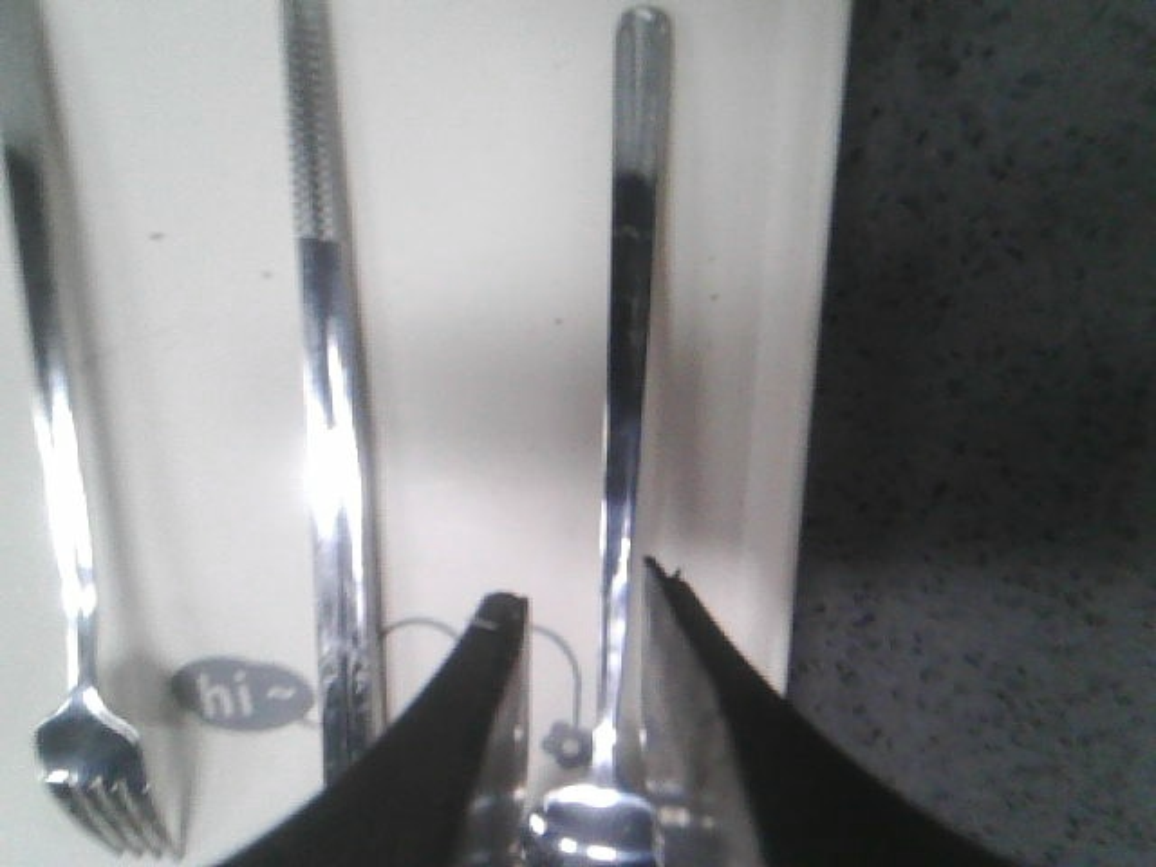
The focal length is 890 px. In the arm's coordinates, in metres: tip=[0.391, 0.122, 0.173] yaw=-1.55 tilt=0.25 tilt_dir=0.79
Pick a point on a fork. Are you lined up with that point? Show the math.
Fork: at (91, 750)
Where the gripper would land: (642, 523)
Gap right in the picture ≈ -0.111 m
Gap up in the picture ≈ -0.046 m
Picture right, in the arm's axes = (cos(yaw), sin(yaw)) = (cos(-1.55), sin(-1.55)) = (0.021, -1.000)
Picture up, in the arm's axes = (-sin(yaw), cos(yaw)) = (1.000, 0.021)
Move = gap right × picture right + gap up × picture up = -0.111 × (0.021, -1.000) + (-0.046) × (1.000, 0.021) = (-0.048, 0.110) m
Goal = tip + move = (0.391, 0.122) + (-0.048, 0.110) = (0.343, 0.232) m
Length of the move = √((-0.048)² + 0.110²) = 0.120 m
Lined up (within 0.02 m)? 0.120 ≥ 0.02, so no
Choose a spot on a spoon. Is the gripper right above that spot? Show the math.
Spoon: at (587, 822)
Where the gripper would land: (642, 523)
Gap right in the picture ≈ -0.012 m
Gap up in the picture ≈ -0.065 m
Picture right, in the arm's axes = (cos(yaw), sin(yaw)) = (cos(-1.55), sin(-1.55)) = (0.021, -1.000)
Picture up, in the arm's axes = (-sin(yaw), cos(yaw)) = (1.000, 0.021)
Move = gap right × picture right + gap up × picture up = -0.012 × (0.021, -1.000) + (-0.065) × (1.000, 0.021) = (-0.065, 0.011) m
Goal = tip + move = (0.391, 0.122) + (-0.065, 0.011) = (0.326, 0.133) m
Length of the move = √((-0.065)² + 0.011²) = 0.066 m
Lined up (within 0.02 m)? 0.066 ≥ 0.02, so no
